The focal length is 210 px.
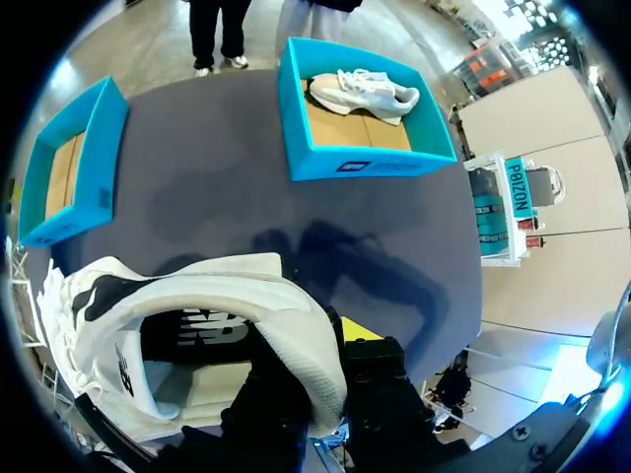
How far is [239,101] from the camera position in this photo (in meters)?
0.36

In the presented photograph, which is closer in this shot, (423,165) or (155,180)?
(155,180)

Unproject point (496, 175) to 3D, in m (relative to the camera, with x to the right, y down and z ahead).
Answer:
(1.462, -0.582, 1.315)

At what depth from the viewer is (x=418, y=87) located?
41.8 centimetres

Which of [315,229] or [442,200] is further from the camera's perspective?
[442,200]

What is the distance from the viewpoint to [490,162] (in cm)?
107.9

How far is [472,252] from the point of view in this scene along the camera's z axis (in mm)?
633

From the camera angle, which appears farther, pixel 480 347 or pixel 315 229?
pixel 480 347

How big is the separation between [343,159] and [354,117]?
22.8 centimetres

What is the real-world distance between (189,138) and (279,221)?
0.888 ft

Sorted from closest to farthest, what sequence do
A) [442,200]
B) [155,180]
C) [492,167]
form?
[155,180] < [442,200] < [492,167]

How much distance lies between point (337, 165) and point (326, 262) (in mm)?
192

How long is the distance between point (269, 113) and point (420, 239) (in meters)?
0.49

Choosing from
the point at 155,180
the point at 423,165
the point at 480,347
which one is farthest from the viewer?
the point at 480,347

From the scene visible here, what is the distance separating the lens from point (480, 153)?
67.70 inches

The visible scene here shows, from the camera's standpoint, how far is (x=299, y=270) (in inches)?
15.69

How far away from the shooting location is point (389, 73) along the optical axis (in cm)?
40.9

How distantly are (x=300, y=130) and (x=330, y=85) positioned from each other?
191 mm

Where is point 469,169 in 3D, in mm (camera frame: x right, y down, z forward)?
(1103, -568, 1291)

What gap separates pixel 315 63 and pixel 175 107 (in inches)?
13.52

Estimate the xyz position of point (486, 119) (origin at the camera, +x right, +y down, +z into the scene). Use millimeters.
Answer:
(1759, -1373, 1514)

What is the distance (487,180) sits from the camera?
4.069ft

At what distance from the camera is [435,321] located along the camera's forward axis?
0.54 meters
